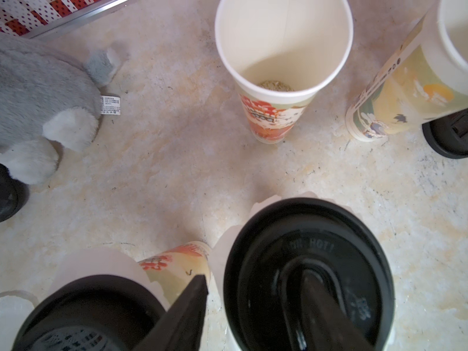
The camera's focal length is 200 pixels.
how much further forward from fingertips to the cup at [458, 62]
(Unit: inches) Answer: 3.0 in more.
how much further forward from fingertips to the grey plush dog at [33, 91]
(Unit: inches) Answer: 6.8 in more.
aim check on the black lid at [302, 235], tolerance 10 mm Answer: No.
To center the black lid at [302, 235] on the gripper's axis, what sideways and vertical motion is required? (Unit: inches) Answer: To center the black lid at [302, 235] on the tool axis, the gripper moves 1.0 in to the right and 0.8 in up.
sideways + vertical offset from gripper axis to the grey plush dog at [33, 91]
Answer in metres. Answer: The gripper should go 0.243 m to the left and 0.065 m up.
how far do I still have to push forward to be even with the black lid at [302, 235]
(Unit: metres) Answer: Approximately 0.010 m.
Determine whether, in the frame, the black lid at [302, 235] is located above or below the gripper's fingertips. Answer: The black lid at [302, 235] appears above the gripper's fingertips in the frame.
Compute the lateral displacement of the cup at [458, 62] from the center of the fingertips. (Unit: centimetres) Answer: Maybe 12.8 cm to the right.
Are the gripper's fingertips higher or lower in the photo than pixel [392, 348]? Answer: The gripper's fingertips are higher in the photo.
